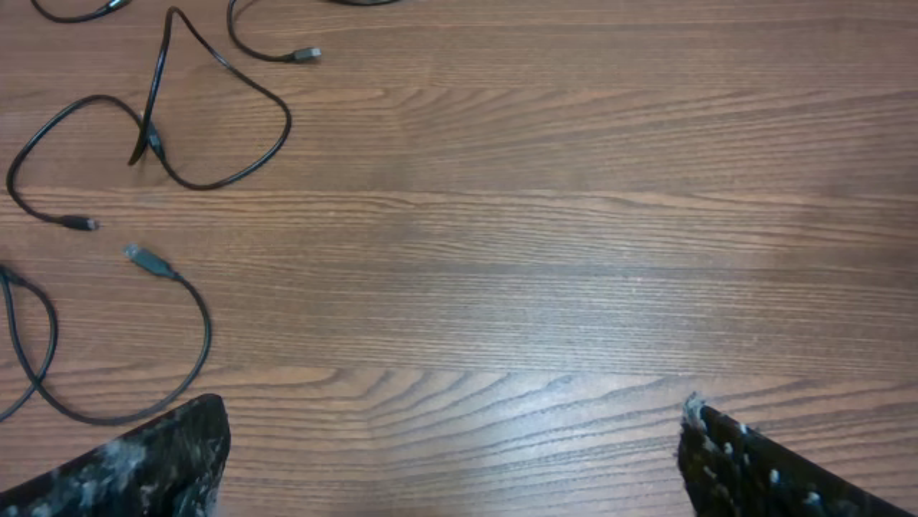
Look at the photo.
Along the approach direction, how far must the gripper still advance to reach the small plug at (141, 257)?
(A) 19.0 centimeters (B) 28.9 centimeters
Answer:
(B)
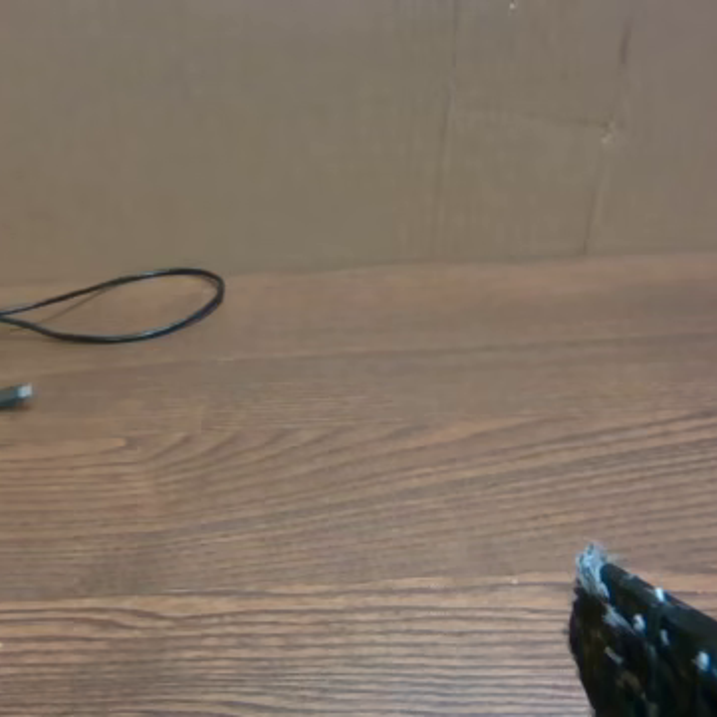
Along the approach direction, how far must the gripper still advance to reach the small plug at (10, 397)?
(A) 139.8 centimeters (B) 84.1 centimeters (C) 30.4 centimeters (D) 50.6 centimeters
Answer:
(C)
